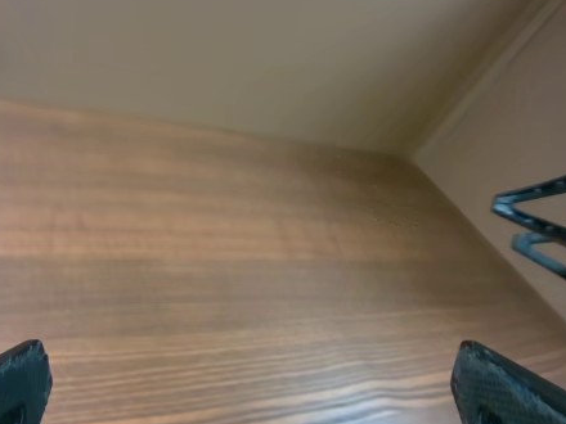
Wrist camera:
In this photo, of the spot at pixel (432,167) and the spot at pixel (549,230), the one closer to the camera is the spot at pixel (549,230).
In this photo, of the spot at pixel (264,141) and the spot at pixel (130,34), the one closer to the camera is the spot at pixel (130,34).
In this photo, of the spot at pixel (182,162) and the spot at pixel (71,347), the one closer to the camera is the spot at pixel (71,347).
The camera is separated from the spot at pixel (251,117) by 93.4cm.
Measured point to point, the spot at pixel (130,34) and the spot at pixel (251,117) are 31.1cm apart.
